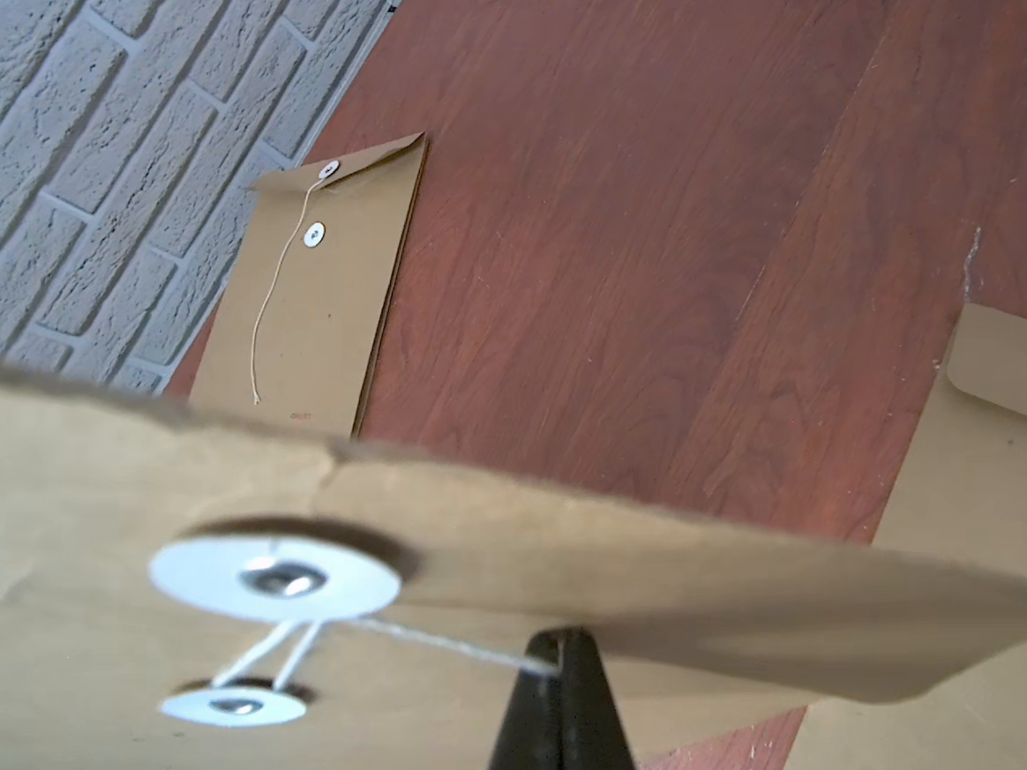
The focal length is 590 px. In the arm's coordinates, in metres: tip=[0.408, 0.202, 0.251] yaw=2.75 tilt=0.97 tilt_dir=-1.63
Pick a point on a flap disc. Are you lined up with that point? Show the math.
Flap disc: pixel (277, 576)
Going straight down, the gripper lands at: (628, 665)
Error right in the picture ≈ -0.018 m
Error up in the picture ≈ 0.011 m
Picture right, in the arm's axes = (cos(yaw), sin(yaw)) = (cos(2.75), sin(2.75)) = (-0.924, 0.382)
Picture up, in the arm's axes = (-sin(yaw), cos(yaw)) = (-0.382, -0.924)
Move = error right · picture right + error up · picture up = -0.018 · (-0.924, 0.382) + 0.011 · (-0.382, -0.924) = (0.012, -0.017) m
Goal = tip + move = (0.408, 0.202) + (0.012, -0.017) = (0.420, 0.185) m
Length of the move = √(0.012² + (-0.017)²) = 0.021 m
Lined up (within 0.02 m)? 0.021 ≥ 0.02, so no
